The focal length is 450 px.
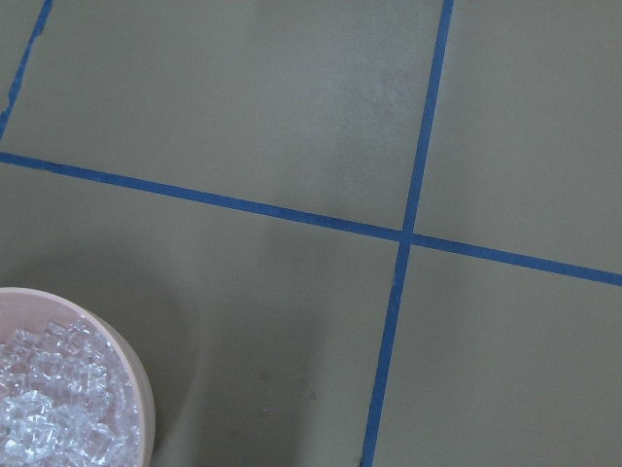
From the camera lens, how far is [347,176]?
41.6 cm

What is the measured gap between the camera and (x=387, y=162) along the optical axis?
418 millimetres

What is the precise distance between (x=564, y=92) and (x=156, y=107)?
0.391 meters

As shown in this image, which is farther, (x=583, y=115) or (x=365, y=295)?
(x=583, y=115)

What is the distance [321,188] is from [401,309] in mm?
131

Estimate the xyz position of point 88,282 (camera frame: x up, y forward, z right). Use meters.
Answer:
(-0.045, 0.402, -0.200)

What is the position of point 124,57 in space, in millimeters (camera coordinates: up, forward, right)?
(174, 448, -187)

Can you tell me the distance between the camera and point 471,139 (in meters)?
0.420

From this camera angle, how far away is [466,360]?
1.247ft

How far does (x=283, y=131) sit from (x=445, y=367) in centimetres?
25.6

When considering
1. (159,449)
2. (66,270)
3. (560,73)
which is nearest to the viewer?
(159,449)

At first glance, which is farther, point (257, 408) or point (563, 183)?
point (563, 183)

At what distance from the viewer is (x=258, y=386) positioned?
1.247ft

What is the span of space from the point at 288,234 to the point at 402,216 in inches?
4.14

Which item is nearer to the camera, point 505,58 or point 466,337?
point 466,337

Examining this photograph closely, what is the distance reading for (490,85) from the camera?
1.415ft

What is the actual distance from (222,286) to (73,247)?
0.142m

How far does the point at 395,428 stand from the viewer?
0.371 metres

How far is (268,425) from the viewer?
14.70 inches

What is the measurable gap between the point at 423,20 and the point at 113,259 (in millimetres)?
376

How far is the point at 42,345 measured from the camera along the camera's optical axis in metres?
0.356

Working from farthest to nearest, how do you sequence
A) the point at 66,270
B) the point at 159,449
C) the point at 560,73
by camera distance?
the point at 560,73, the point at 66,270, the point at 159,449

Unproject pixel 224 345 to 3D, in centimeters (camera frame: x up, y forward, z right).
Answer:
(-9.8, 38.8, -7.6)
